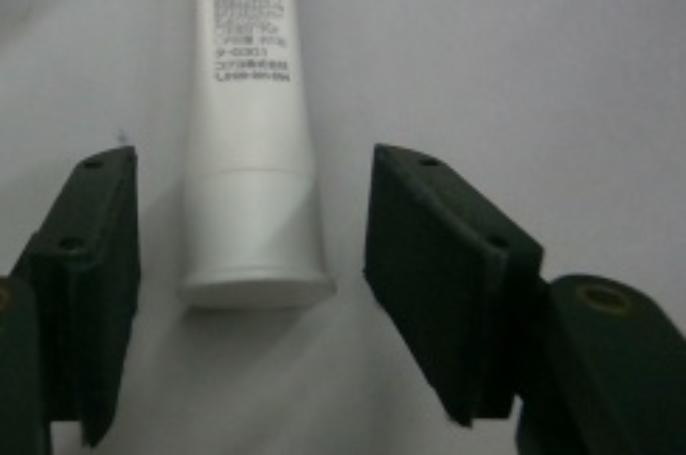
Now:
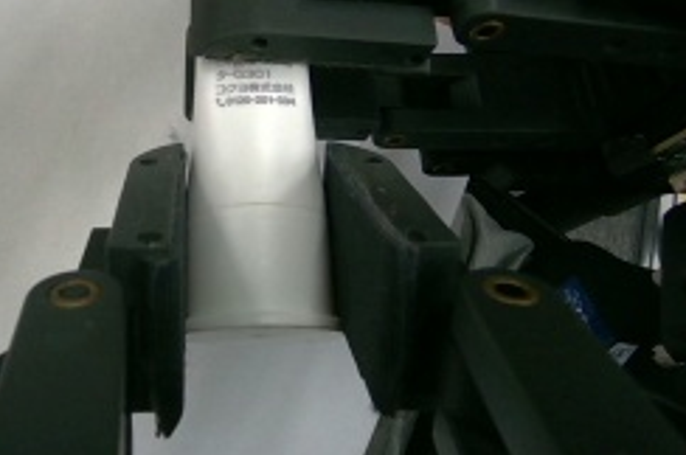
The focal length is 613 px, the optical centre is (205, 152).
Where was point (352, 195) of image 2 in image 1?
on the gripper
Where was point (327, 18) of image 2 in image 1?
moved
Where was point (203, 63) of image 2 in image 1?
moved
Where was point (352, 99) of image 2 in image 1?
moved
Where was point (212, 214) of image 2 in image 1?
moved
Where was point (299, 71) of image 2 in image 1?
moved
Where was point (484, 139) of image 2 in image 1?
moved
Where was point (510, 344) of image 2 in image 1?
on the gripper
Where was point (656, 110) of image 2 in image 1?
moved
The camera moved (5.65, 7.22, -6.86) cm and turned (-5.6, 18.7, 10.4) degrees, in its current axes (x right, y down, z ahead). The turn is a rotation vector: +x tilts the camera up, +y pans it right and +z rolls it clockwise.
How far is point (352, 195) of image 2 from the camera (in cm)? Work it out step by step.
Same point in image 1: it moves with the camera, so can't triangulate
Depth by eye ≈ 8.1 cm
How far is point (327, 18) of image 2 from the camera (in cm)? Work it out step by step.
Same point in image 1: it moved, so can't triangulate
Depth by eye ≈ 8.5 cm
